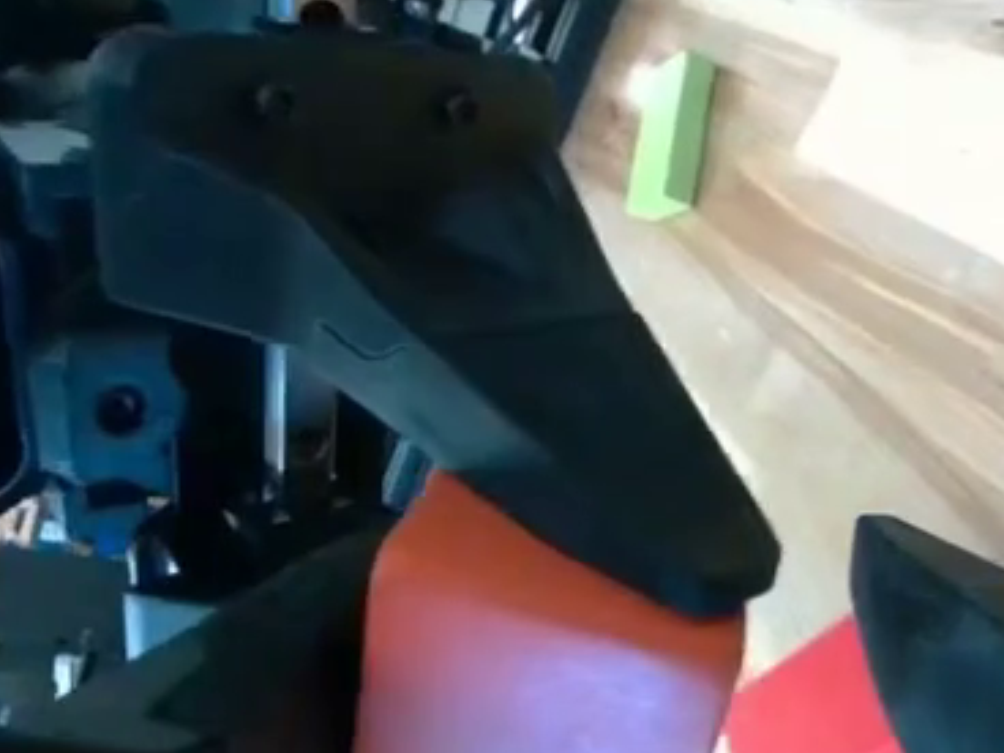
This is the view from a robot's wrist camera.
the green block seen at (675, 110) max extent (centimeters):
6.4
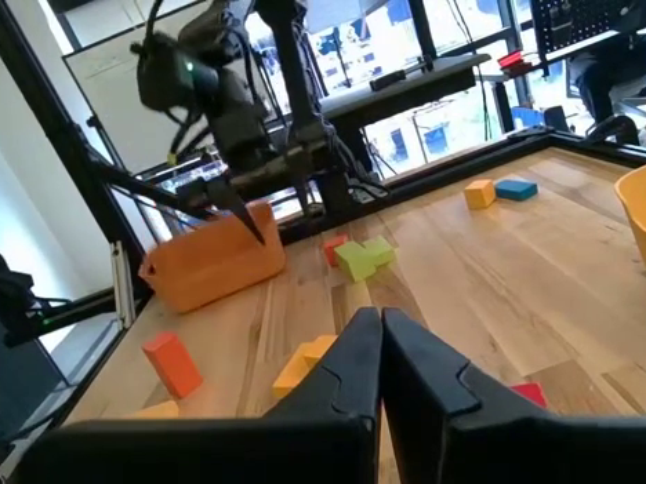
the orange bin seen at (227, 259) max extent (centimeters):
18.8
